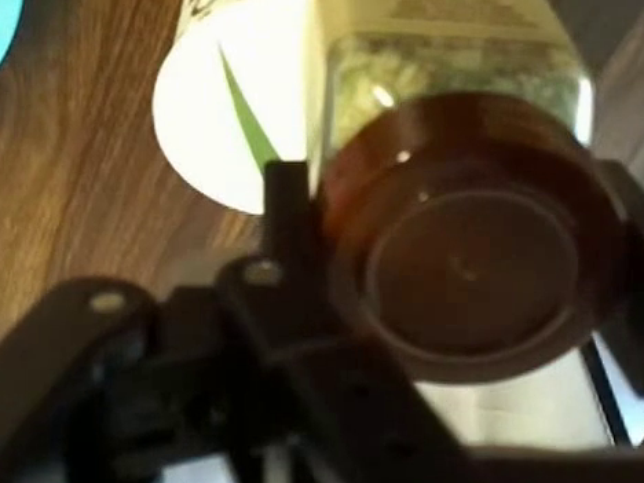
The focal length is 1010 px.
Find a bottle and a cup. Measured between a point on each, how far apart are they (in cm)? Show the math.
Bottle: pixel (471, 216), depth ≈ 13.8 cm
Cup: pixel (244, 3), depth ≈ 27.5 cm
Difference in the image plane ≈ 5.5 cm
Depth difference = 27.5 − 13.8 = 13.7 cm
Straight-line distance = √(difference in the image plane² + depth difference²) = √(5.5² + 13.7²) = 14.8 cm
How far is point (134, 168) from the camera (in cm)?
46.7
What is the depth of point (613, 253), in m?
0.142
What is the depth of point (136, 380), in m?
0.113
